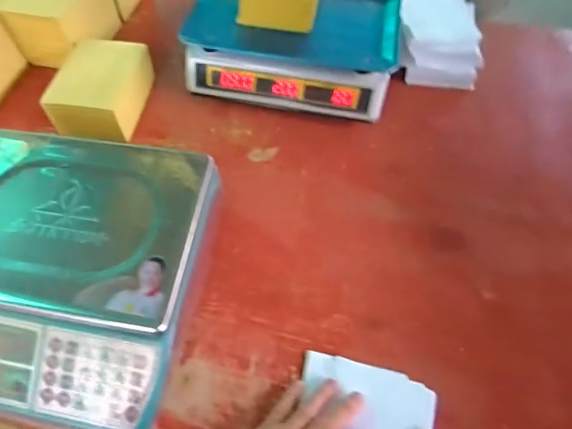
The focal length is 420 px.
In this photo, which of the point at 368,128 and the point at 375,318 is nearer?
the point at 375,318

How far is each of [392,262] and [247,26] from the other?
0.421m

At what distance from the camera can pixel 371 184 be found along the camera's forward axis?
2.080 feet

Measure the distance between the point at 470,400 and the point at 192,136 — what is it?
509mm

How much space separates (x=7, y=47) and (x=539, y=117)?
940mm

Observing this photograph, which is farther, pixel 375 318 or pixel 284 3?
pixel 284 3

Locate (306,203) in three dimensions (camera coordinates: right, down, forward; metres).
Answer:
(0.026, -0.016, 0.607)

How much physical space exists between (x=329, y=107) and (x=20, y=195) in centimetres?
46.0

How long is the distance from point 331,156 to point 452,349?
30.9 centimetres

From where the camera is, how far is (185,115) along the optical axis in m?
0.678

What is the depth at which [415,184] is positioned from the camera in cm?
62.9

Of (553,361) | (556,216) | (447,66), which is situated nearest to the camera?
(553,361)

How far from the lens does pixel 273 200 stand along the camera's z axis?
603 mm

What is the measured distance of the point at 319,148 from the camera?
66.9cm

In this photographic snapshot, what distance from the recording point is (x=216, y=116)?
2.252 feet

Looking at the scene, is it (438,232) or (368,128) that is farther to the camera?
(368,128)

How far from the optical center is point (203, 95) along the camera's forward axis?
2.304 ft

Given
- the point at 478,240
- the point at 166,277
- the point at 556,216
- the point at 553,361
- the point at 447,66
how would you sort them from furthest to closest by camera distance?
the point at 447,66
the point at 556,216
the point at 478,240
the point at 553,361
the point at 166,277

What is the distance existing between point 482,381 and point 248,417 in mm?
266

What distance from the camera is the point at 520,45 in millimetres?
1016

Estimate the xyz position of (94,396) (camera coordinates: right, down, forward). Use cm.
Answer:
(-19.2, 18.2, 40.1)

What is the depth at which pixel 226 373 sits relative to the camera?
0.475 metres

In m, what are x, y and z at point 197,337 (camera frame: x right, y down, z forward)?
(-0.106, 0.145, 0.489)
